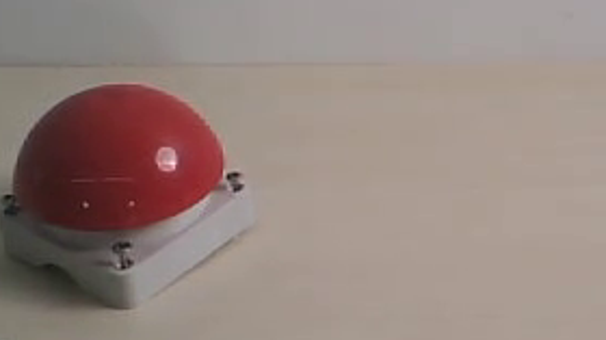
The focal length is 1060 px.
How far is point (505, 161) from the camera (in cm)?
56.8
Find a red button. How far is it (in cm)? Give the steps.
Pixel: (117, 157)
Edge pixels: (20, 157), (221, 157)
Size in the image = 221 - 20 = 201 px
Actual size ~ 8.3 cm
Depth = focal length * actual size / size in the image = 1060 * 8.3 / 201 = 43.8 cm
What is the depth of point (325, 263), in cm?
48.4
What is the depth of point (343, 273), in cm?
47.5
